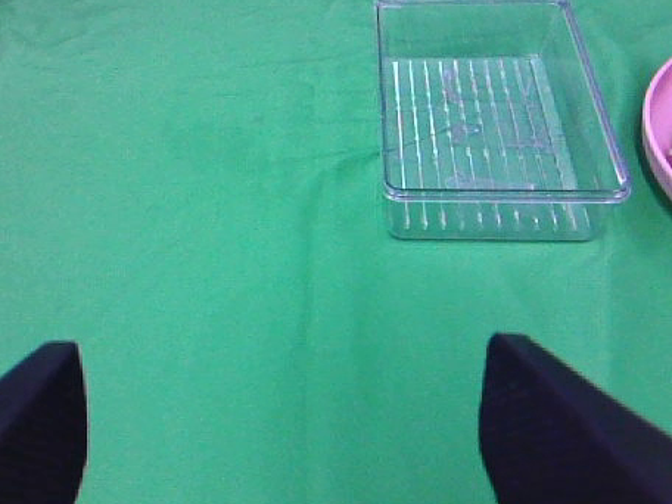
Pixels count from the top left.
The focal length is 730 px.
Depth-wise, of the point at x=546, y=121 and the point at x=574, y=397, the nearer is the point at x=574, y=397.
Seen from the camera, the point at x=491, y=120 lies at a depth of 507 mm.
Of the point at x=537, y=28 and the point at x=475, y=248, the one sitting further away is the point at x=537, y=28.
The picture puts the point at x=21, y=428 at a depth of 92 mm.
